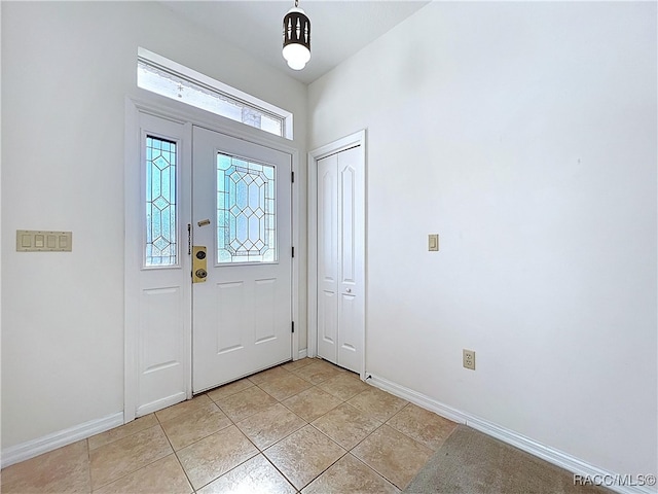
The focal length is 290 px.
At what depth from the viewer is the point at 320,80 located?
2785mm

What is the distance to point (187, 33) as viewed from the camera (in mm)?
2105

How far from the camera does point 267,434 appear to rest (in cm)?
168

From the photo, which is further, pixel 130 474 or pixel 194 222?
pixel 194 222

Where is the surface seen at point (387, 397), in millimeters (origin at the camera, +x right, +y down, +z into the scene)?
(430, 1114, 2113)

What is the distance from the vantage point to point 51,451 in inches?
60.7

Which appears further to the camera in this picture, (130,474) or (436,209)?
(436,209)

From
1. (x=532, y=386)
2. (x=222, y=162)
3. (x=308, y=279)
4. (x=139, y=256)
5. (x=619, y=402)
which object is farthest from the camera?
(x=308, y=279)

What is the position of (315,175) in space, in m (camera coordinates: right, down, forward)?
(-0.14, -0.72, 2.86)

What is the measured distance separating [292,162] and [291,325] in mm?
1588

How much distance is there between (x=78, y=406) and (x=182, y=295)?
80 cm

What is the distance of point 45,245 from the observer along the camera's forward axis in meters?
1.55

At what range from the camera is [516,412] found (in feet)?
5.24

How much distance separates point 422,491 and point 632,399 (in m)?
1.03

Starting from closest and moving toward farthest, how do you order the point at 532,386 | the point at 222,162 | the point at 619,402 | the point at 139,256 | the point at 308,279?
the point at 619,402 < the point at 532,386 < the point at 139,256 < the point at 222,162 < the point at 308,279

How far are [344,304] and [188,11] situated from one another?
2532 mm

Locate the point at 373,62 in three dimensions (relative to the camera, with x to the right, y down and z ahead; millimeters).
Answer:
(364, -1502, 2324)

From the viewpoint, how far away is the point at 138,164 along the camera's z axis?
1.84 meters

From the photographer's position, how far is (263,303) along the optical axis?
2566mm

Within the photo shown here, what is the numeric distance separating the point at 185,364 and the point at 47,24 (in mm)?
2195

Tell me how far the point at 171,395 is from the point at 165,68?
2.34 m

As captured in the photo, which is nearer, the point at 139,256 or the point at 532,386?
the point at 532,386

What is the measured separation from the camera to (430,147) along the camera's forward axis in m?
1.97
